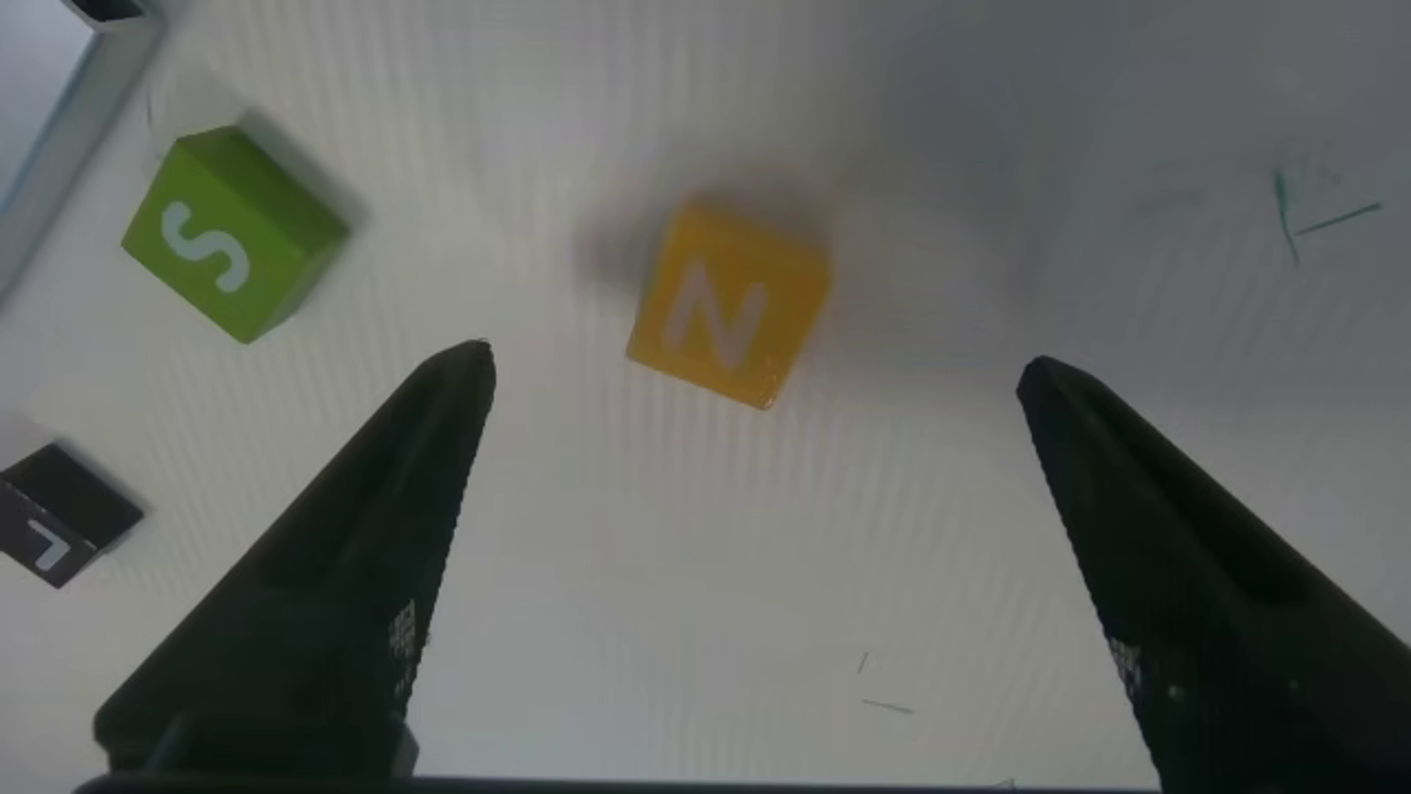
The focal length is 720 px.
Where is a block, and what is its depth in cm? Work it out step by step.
Location: (232, 234)
Opposite edges: (181, 293), (280, 169)
Span in pixels = √((280 − 181)² + (293 − 169)²) = 159 px
True span ≈ 3.2 cm
Distance from the camera = focal length × true span / span in pixels = 720 × 3.2 / 159 = 14.5 cm
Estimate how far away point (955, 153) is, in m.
0.123
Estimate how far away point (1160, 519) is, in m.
0.087
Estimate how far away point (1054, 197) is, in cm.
12.4
